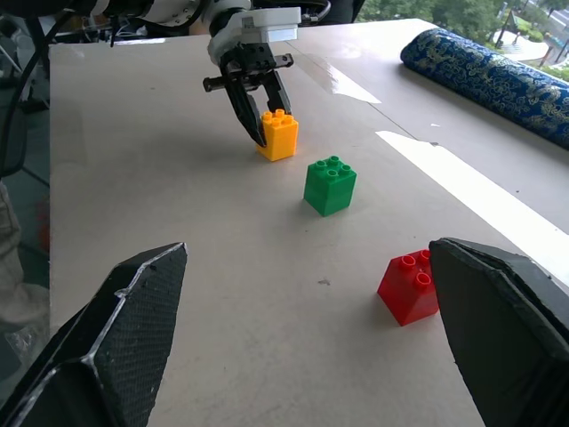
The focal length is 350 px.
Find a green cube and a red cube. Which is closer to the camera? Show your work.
Green cube: at (331, 180), depth: about 27.4 cm
Red cube: at (405, 289), depth: about 21.2 cm
Comparison: 21.2 < 27.4
Answer: red cube
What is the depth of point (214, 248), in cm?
26.3
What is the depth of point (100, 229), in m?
0.271
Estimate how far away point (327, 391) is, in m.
0.192
